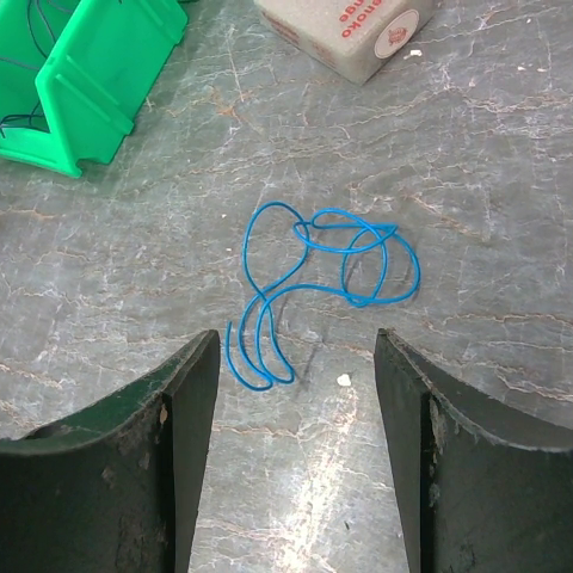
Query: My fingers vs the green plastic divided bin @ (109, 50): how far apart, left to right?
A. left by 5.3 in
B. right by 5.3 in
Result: A. left by 5.3 in
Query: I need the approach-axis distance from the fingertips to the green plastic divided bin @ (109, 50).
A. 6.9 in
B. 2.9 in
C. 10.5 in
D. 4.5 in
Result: C. 10.5 in
